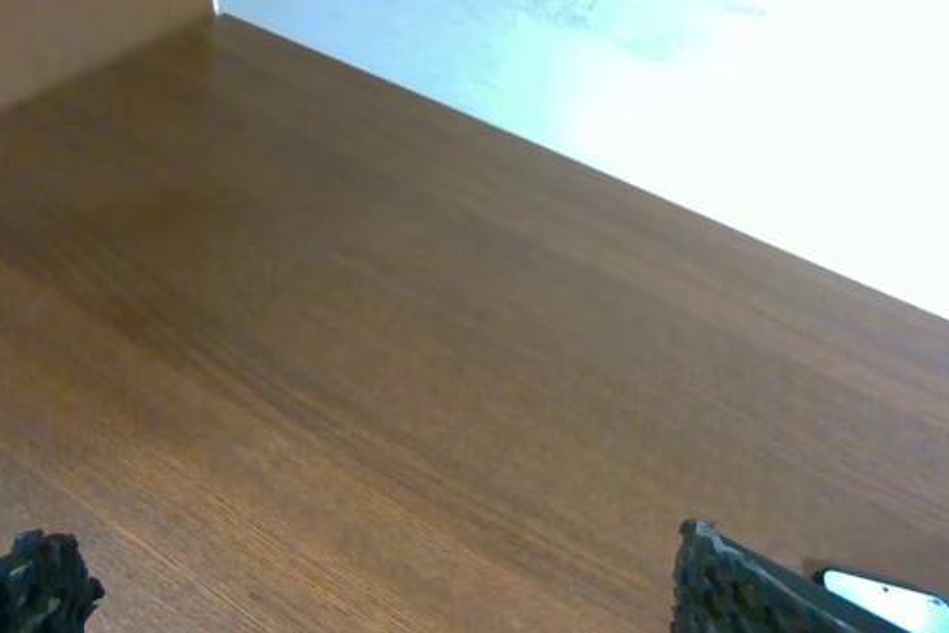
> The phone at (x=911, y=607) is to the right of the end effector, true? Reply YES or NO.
YES
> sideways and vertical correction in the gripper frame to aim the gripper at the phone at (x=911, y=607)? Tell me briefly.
Go 29.6 centimeters to the right and 21.2 centimeters down.
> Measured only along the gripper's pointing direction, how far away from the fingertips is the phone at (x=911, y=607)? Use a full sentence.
The approach-axis offset between the TCP and the phone at (x=911, y=607) is 17.7 centimeters.
